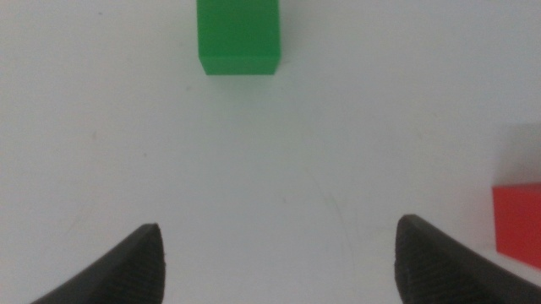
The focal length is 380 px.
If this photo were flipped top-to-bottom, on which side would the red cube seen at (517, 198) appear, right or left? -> Right
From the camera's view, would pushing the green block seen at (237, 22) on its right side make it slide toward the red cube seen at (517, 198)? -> No
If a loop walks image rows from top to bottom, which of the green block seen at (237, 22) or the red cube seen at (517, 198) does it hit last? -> The red cube
